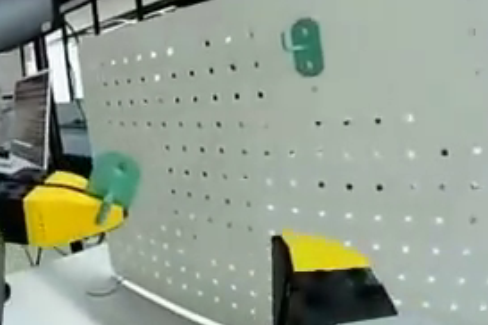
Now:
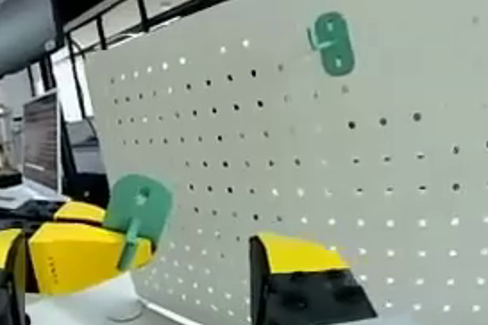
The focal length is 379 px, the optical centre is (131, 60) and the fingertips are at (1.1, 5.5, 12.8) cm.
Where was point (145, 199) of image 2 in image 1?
[122, 173]
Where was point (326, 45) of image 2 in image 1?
[299, 48]
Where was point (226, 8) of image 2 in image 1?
[211, 6]
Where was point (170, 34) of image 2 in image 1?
[156, 27]
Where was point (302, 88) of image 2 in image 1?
[276, 86]
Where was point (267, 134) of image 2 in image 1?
[242, 125]
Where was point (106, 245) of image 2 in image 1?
[87, 206]
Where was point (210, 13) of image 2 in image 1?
[195, 9]
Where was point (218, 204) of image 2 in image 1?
[193, 187]
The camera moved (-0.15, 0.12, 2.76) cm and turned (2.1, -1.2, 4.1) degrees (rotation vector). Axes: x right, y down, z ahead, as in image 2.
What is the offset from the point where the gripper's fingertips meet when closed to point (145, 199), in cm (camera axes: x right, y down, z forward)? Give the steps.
Same point in image 1: (122, 173)
Lens distortion: too large to triangulate
Estimated depth: about 15.7 cm
Right of the camera: about 0.6 cm
Down from the camera: about 6.1 cm
Offset = (right, down, depth) - fingertips = (0.6, 6.1, 15.7) - (1.1, 5.5, 12.8) = (-0.5, 0.6, 2.9) cm
If I closed now, would that point be between the fingertips? no
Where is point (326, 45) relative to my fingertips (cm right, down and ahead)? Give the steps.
Same point in image 1: (299, 48)
Lens distortion: too large to triangulate
Estimated depth: about 24.5 cm
Right of the camera: about 13.9 cm
Down from the camera: about -1.1 cm
Offset = (right, down, depth) - fingertips = (13.9, -1.1, 24.5) - (1.1, 5.5, 12.8) = (12.8, -6.6, 11.7) cm
If I closed now, would that point be between the fingertips? no
